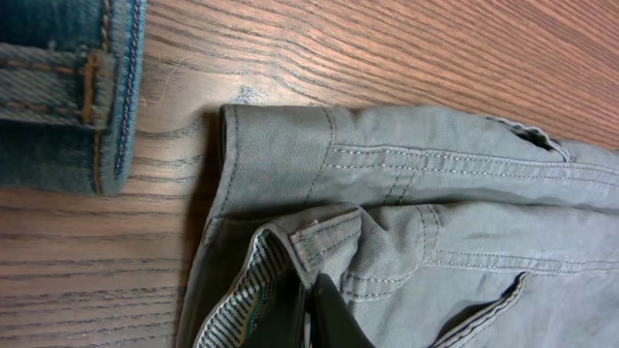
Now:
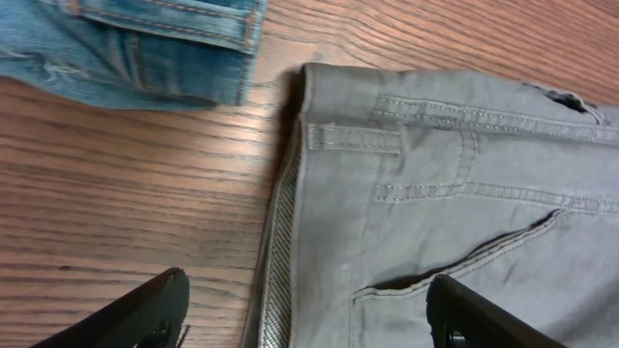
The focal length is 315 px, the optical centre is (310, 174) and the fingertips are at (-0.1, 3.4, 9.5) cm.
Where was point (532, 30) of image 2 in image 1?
[491, 54]
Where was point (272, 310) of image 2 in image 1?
out of view
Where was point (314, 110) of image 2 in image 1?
[241, 172]
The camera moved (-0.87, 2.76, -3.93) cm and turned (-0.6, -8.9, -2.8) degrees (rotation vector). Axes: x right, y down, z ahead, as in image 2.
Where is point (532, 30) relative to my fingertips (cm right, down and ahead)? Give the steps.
In image 1: (491, 54)
Lens distortion: small
Corrected for the turn = (491, 54) rotated by (0.6, 8.9, 2.8) degrees = (571, 48)
Parallax in x = 571 − 532 = 39 px
Pixels from centre = 571 − 310 = 261 px
Depth = (focal length × move right − pixels from centre × move ahead) / parallax = (315 × (-0.87) − 261 × (-3.93)) / 39 = (-274.05 − (-1025.73)) / 39 = 751.68 / 39 = 19.3 cm
Right of the camera ≈ 13.7 cm
Down from the camera ≈ -9.0 cm
Offset = (right, down, depth) − fingertips = (13.7, -9.0, 19.3) − (-0.1, 3.4, 9.5) = (13.8, -12.4, 9.8) cm
Would the fingertips close on that exact spot? no
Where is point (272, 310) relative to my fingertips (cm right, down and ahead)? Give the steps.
In image 1: out of view, so can't triangulate
Estimated depth ≈ 16.2 cm
Right of the camera = (x − centre x) × depth / focal length = (272 − 310) × 16.2 / 315 = -2.0 cm
Down from the camera = (y − centre y) × depth / focal length = (310 − 174) × 16.2 / 315 = 7.0 cm
Offset = (right, down, depth) − fingertips = (-2.0, 7.0, 16.2) − (-0.1, 3.4, 9.5) = (-1.9, 3.6, 6.7) cm
Would the fingertips close on that exact spot? no
